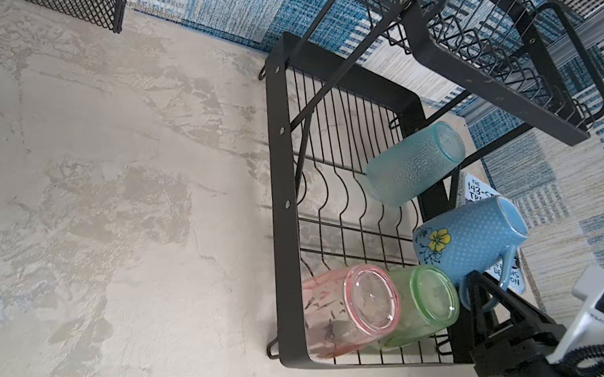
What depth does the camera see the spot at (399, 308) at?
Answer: 339 mm
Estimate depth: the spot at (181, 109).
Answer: 443 mm
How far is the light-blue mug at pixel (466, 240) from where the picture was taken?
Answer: 440 mm
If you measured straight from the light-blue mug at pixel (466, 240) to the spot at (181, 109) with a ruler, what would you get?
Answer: 377 mm
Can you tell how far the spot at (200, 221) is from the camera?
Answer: 391 mm
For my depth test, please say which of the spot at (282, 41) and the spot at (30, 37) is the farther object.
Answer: the spot at (282, 41)
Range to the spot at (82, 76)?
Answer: 387 mm
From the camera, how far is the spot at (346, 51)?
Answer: 660 mm
